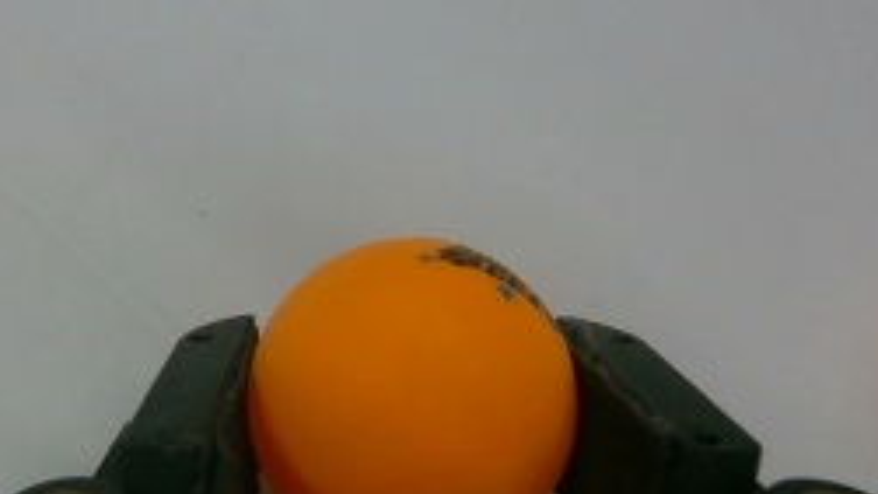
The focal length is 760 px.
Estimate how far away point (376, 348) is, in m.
0.071
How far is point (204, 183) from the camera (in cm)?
13.5
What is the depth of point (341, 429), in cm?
6.9
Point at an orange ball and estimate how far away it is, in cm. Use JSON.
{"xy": [411, 373], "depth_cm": 6.9}
